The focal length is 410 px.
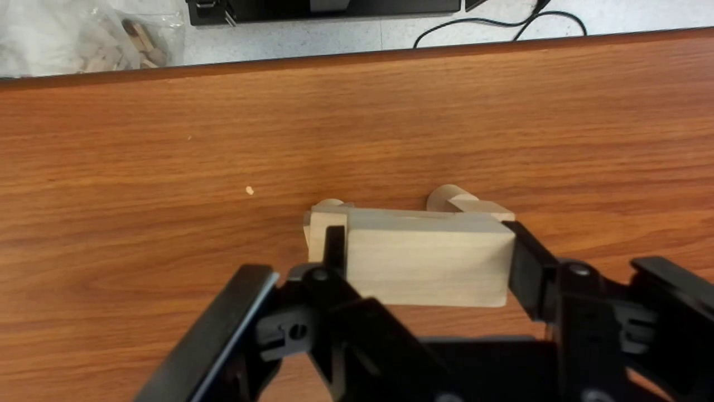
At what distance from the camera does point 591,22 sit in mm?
1028

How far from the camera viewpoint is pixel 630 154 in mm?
277

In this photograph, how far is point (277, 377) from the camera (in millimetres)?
292

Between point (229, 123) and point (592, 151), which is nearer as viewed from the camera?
point (229, 123)

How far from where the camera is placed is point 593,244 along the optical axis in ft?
0.952

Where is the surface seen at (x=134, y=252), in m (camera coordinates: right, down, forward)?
(-0.142, 0.032, 0.262)

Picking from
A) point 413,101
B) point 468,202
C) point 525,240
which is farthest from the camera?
point 413,101

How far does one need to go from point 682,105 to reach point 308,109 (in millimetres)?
247

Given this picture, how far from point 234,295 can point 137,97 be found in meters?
0.186

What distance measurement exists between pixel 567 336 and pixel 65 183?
0.909 ft

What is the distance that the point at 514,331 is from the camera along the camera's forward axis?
30.1 cm

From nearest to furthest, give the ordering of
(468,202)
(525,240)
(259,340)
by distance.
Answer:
(259,340)
(525,240)
(468,202)

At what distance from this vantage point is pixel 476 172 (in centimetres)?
27.0

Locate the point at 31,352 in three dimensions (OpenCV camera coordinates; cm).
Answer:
(-21.4, 9.9, 27.0)

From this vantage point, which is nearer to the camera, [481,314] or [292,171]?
[292,171]

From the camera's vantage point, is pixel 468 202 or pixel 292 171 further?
pixel 292 171

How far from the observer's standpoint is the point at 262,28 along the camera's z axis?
0.986 m

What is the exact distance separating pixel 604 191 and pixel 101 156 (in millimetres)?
327

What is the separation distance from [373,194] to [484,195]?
7.5cm

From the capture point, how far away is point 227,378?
8.4 centimetres

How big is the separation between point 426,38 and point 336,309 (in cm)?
102.6

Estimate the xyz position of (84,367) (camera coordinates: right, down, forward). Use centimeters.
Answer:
(-18.3, 11.2, 27.6)

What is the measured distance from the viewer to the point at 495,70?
257 millimetres
